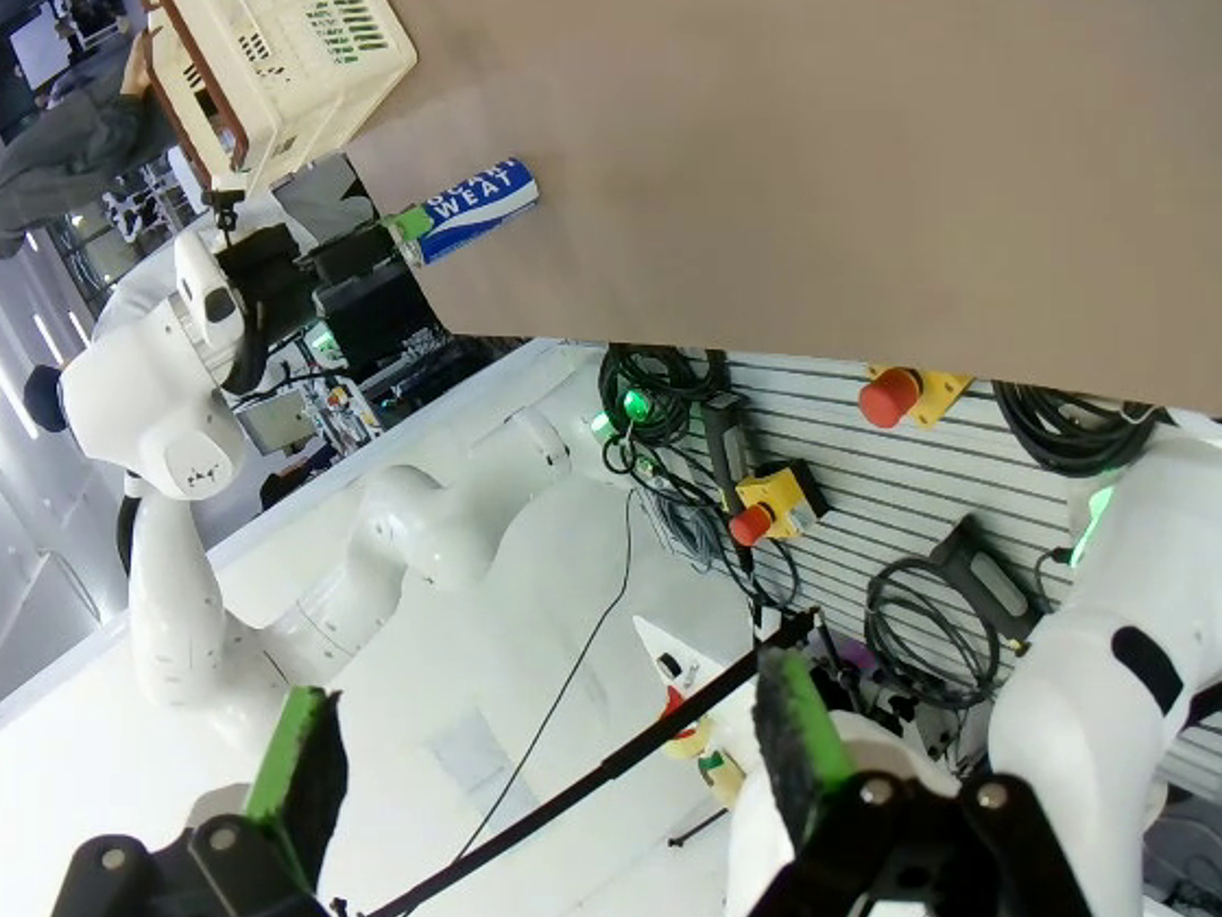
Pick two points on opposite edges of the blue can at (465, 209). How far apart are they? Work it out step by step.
Physical size ≈ 5.3 cm
Opposite edges: (452, 185), (480, 235)
Size in the image = sqrt((480 - 452)^2 + (235 - 185)^2) = 57 px
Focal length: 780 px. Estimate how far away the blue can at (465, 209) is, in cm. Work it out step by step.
Depth = focal length * physical size / size in the image = 780 * 5.3 / 57 = 72.5 cm
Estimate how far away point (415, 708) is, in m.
2.098
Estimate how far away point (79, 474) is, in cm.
425.9
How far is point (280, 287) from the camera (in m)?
0.598
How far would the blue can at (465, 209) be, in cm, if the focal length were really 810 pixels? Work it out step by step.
Depth = focal length * physical size / size in the image = 810 * 5.3 / 57 = 75.3 cm
